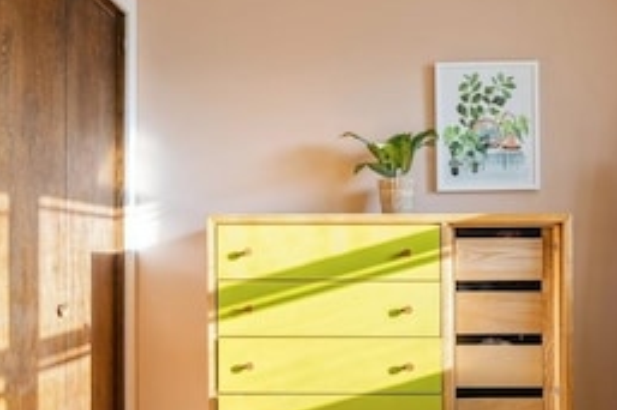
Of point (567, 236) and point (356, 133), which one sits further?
point (356, 133)

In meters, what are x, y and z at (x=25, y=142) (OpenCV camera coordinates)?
(-0.84, -0.18, 2.11)

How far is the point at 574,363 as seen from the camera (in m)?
2.70

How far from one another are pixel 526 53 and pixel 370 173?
828 mm

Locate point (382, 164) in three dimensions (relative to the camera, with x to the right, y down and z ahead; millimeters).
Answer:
(301, -152, 2637)

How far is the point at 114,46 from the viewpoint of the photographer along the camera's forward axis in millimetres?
2871

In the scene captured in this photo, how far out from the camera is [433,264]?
7.55ft

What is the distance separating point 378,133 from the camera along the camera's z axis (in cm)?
285

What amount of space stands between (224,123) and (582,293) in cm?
166

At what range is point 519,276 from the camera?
236cm

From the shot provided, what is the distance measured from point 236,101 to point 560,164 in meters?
1.39

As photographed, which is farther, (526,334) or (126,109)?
(126,109)

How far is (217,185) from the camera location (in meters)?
2.88

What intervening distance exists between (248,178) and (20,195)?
1009 mm

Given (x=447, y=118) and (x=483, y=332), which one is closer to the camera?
(x=483, y=332)

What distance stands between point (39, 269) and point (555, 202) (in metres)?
1.98

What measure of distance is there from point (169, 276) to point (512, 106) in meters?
1.61

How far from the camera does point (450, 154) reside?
2790 mm

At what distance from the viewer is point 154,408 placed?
9.31 ft

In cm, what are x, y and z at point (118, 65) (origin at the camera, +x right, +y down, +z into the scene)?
(-76, -56, 288)

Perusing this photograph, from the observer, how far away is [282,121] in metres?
2.88
